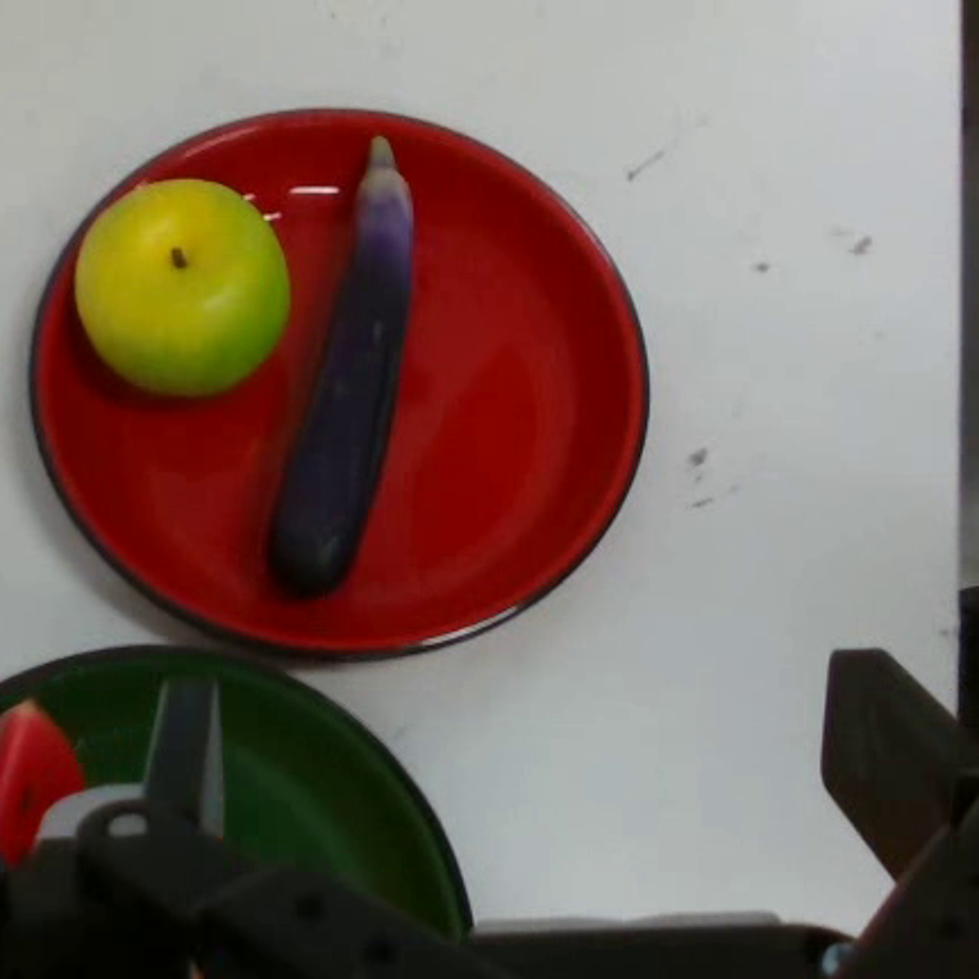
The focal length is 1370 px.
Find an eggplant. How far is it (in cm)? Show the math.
Location: (346, 387)
Edge pixels: (321, 362), (398, 382)
Size in pixels = sqrt((398 - 321)^2 + (382 - 362)^2) = 80 px
True size: about 3.0 cm
Distance from the camera = focal length * true size / size in pixels = 1370 * 3.0 / 80 = 51.4 cm
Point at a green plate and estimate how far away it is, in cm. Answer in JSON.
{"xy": [319, 775], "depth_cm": 47.0}
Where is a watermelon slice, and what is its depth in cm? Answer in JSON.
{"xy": [17, 780], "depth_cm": 41.1}
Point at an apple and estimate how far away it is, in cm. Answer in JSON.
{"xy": [178, 287], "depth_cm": 50.4}
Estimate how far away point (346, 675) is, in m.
0.503
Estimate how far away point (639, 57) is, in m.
0.625
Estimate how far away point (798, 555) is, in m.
0.532
